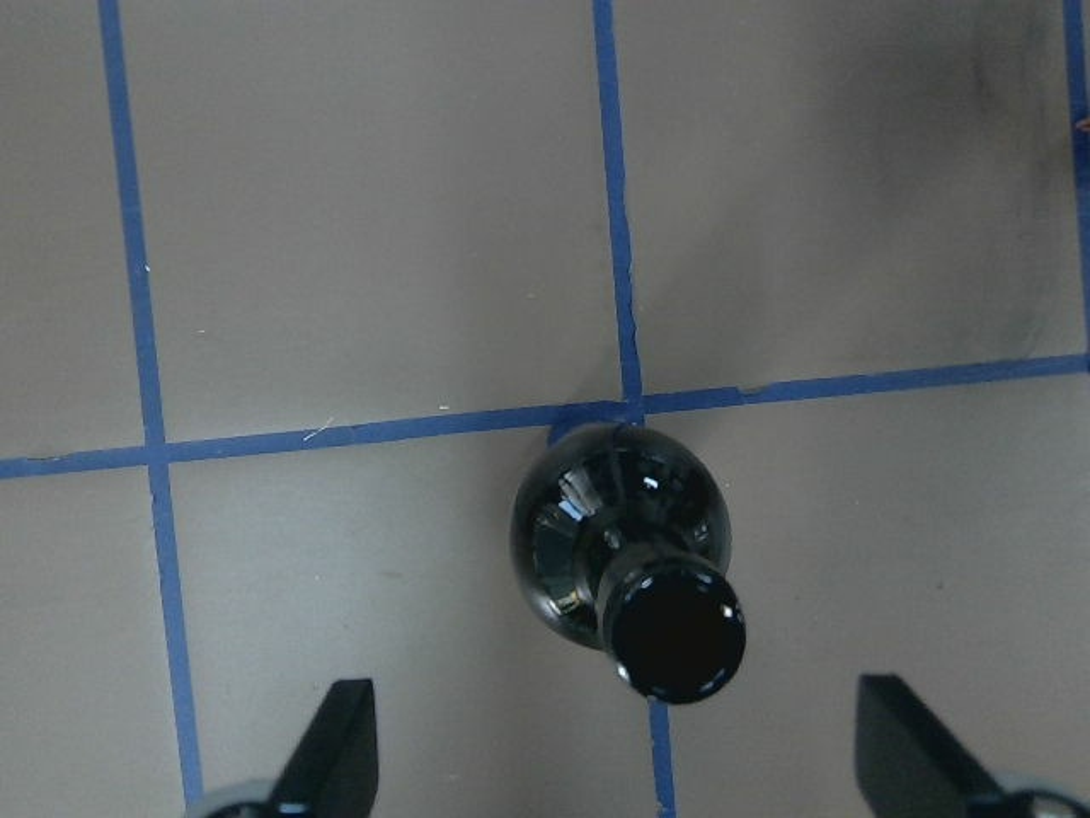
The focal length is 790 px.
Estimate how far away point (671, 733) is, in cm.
41.0
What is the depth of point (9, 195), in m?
0.389
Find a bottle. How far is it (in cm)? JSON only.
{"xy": [619, 520], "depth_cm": 22.0}
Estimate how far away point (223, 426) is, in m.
0.397
